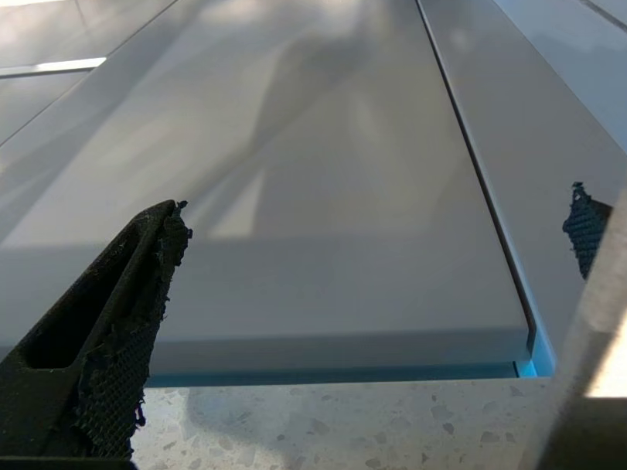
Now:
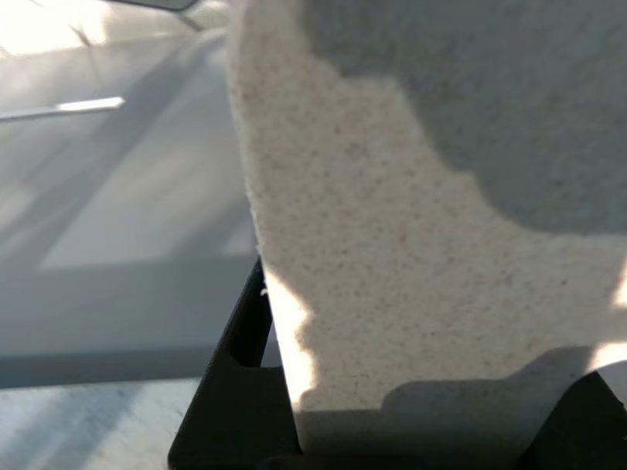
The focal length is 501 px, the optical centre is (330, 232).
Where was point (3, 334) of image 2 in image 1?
out of view
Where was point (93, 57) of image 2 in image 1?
[81, 10]
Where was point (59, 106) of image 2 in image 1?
[38, 65]
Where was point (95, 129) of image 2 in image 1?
[74, 91]
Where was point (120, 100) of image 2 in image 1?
[103, 59]
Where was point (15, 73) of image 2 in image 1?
[0, 26]
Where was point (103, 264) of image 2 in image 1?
[70, 245]
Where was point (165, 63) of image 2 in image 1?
[157, 18]
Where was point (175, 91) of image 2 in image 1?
[163, 50]
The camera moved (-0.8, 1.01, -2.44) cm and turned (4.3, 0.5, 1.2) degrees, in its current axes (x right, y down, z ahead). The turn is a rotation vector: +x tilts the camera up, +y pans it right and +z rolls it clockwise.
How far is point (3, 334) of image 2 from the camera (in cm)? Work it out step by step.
In image 1: out of view, so can't triangulate
Estimated depth ~ 22.5 cm
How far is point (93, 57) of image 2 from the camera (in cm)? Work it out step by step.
In image 1: (81, 10)
Lens distortion: small
Corrected for the turn = (81, 10) rotated by (-4.3, -0.5, -1.2) degrees = (79, 58)
Disparity in x = 79 - 93 = -14 px
Pixels from centre = 79 - 330 = -251 px
Depth = (focal length * move right - pixels from centre * move ahead) / disparity = (501 * (-0.8) - (-251) * (-2.44)) / (-14) = (-400.8 - 612.44) / (-14) = -1013.24 / (-14) = 72.4 cm
